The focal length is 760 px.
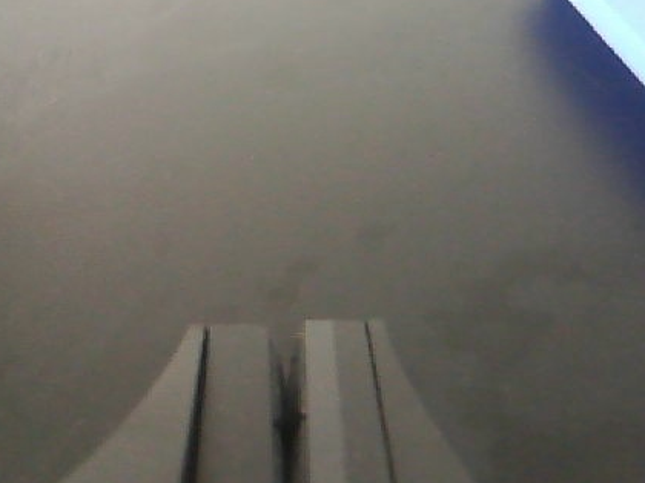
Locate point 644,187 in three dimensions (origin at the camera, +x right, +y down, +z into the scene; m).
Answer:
(0.129, -0.022, 0.313)

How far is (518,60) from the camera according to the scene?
1.307 ft

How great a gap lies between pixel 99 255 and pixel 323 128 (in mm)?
127

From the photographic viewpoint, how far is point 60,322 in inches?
12.03

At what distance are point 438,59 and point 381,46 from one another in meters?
0.038

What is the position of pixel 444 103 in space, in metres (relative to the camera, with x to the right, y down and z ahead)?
(0.061, -0.069, 0.380)

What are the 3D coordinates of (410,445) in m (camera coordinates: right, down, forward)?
(0.010, 0.023, 0.087)

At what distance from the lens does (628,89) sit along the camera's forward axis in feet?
1.187

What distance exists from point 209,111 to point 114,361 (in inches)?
6.75

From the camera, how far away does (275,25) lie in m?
0.479

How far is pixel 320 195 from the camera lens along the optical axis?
0.341m

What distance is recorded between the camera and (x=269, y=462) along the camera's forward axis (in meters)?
0.086

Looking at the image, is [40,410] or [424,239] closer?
[40,410]

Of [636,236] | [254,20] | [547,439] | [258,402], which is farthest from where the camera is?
[254,20]

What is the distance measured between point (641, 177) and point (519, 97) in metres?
0.078

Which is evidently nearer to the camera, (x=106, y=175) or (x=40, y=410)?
(x=40, y=410)

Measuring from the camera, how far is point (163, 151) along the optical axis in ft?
1.277

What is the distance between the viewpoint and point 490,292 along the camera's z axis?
28.4cm

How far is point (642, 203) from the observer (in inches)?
12.07

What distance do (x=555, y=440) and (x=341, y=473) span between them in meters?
0.172

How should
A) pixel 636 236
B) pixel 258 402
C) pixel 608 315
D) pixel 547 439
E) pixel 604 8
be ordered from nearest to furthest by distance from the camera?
pixel 258 402 < pixel 547 439 < pixel 608 315 < pixel 636 236 < pixel 604 8

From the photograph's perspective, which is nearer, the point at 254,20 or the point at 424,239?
the point at 424,239

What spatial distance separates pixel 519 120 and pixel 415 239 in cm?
9.4
